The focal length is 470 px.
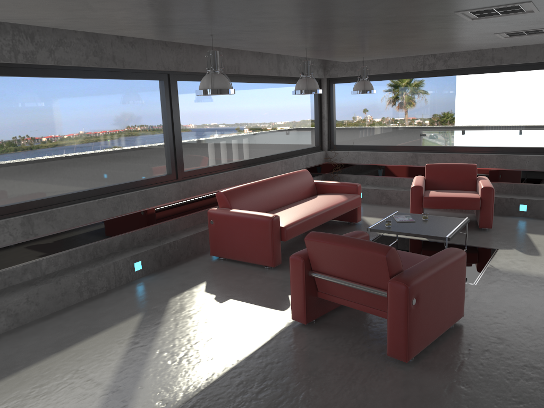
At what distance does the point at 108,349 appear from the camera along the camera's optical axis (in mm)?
3959

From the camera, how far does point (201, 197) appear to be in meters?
6.89

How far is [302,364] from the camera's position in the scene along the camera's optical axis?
3.62 m

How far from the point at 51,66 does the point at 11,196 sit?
141cm

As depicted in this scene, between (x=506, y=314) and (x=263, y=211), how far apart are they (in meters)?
3.39

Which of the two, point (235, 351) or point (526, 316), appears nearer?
point (235, 351)

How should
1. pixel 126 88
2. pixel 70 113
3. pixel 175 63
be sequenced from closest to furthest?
pixel 70 113
pixel 126 88
pixel 175 63

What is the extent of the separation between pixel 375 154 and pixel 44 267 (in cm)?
647

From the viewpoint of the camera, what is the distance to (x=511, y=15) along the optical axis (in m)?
4.12

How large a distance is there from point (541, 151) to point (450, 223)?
322cm

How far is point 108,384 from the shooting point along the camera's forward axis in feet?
11.3

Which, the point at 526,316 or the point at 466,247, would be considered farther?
the point at 466,247

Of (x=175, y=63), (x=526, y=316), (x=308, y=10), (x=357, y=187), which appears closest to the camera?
(x=308, y=10)

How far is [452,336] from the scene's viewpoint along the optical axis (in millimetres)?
3939

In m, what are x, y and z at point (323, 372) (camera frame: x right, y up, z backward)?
(0.38, -1.25, -3.49)

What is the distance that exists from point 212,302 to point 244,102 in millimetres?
3986

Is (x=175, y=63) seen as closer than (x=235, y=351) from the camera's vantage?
No

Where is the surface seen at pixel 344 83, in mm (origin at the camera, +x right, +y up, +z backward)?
(1483, 2461, -9636)

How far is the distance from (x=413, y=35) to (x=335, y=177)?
16.3 ft

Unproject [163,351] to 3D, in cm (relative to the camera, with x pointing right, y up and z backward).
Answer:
(-90, -122, -390)

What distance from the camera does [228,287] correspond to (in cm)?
523

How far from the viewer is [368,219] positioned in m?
8.00

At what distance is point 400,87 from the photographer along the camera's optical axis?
29.6 feet
